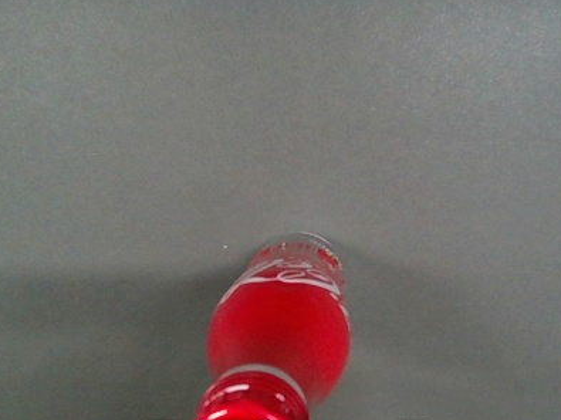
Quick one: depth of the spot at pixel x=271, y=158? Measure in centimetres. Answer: Approximately 30.0 cm
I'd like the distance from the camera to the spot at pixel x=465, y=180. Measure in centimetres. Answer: Approximately 29.4 cm
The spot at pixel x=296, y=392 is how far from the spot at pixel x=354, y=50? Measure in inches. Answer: Approximately 8.2 in
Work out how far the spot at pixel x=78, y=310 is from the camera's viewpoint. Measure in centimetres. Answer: Approximately 31.7 cm
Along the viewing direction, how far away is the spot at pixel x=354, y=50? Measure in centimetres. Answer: Approximately 29.2 cm
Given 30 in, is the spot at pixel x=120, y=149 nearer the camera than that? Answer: Yes
